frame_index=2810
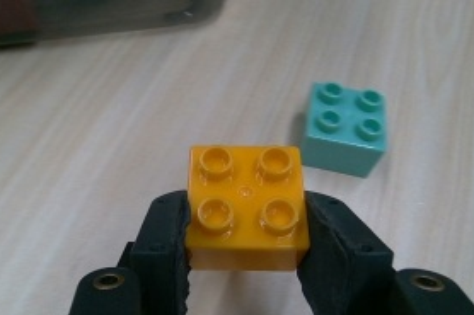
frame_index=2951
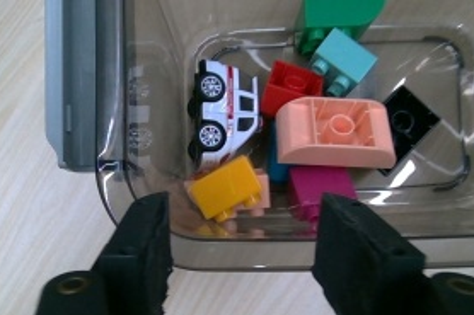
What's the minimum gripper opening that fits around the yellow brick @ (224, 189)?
24 millimeters.
